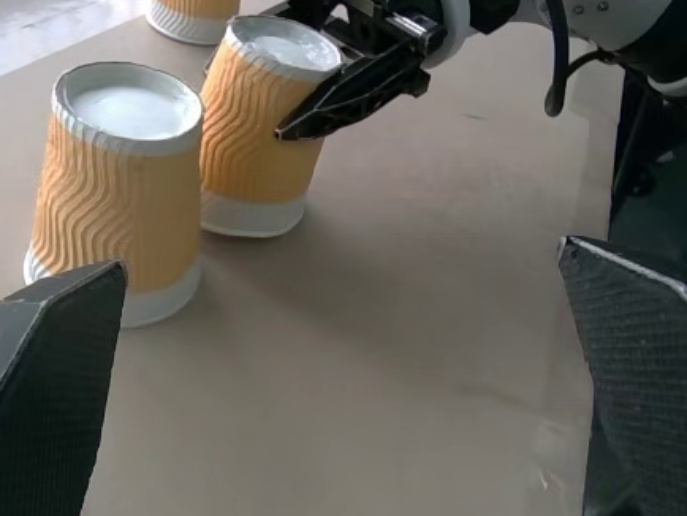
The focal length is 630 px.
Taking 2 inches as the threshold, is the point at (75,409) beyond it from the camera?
yes
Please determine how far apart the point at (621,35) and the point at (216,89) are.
about 8.7 inches
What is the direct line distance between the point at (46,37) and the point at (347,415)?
about 12.4 inches
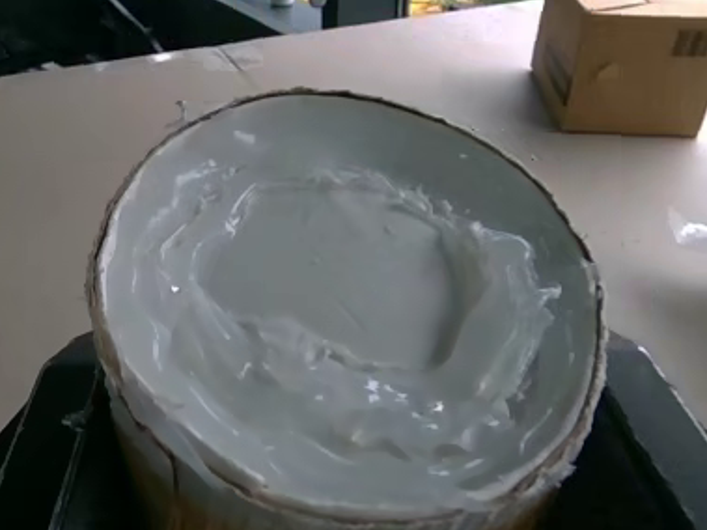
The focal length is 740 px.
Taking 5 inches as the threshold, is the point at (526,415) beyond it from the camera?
no
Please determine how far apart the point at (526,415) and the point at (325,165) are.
about 1.3 inches
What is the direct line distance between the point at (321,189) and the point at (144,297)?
about 0.9 inches
